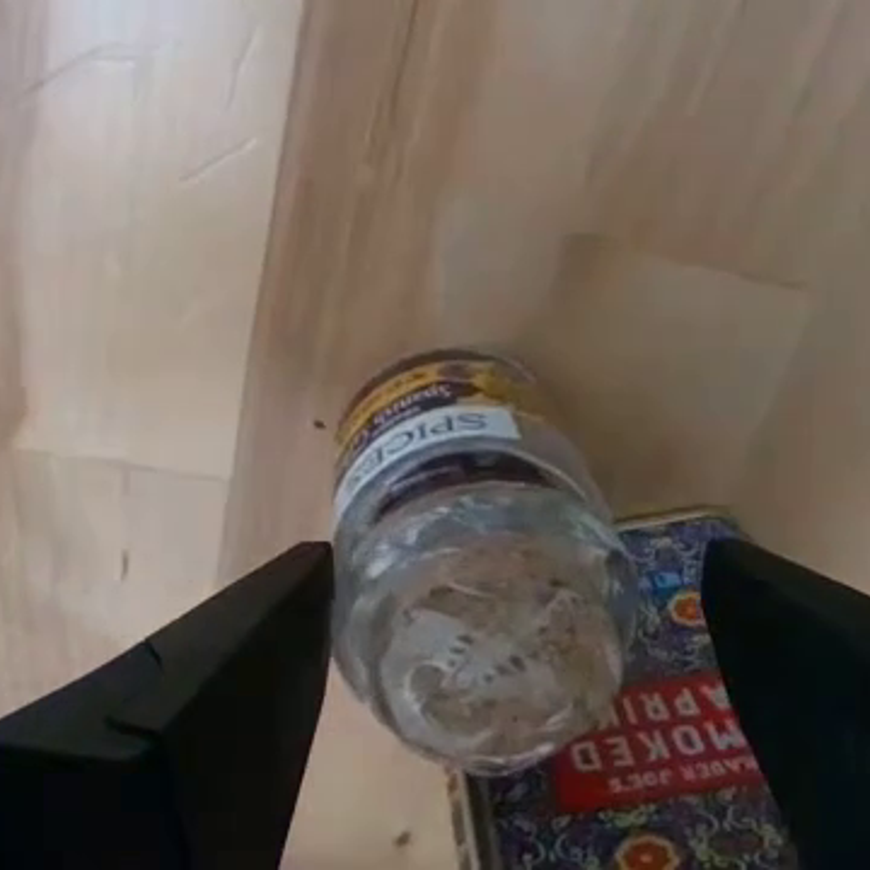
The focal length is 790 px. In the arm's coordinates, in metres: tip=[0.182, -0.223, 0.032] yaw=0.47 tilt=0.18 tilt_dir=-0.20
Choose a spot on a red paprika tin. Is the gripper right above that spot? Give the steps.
Red paprika tin: pixel (627, 762)
Spot straight below the gripper: (509, 579)
Error right in the image ≈ 0.015 m
Error up in the image ≈ -0.024 m
Image right, in the arm's axes = (cos(yaw), sin(yaw)) = (cos(0.47), sin(0.47)) = (0.892, 0.453)
Image up, in the arm's axes = (-sin(yaw), cos(yaw)) = (-0.453, 0.892)
Move = error right × image right + error up × image up = 0.015 × (0.892, 0.453) + (-0.024) × (-0.453, 0.892) = (0.024, -0.015) m
Goal = tip + move = (0.182, -0.223) + (0.024, -0.015) = (0.206, -0.238) m
Length of the move = √(0.024² + (-0.015)²) = 0.028 m
Lined up (within 0.02 m)? 0.028 ≥ 0.02, so no
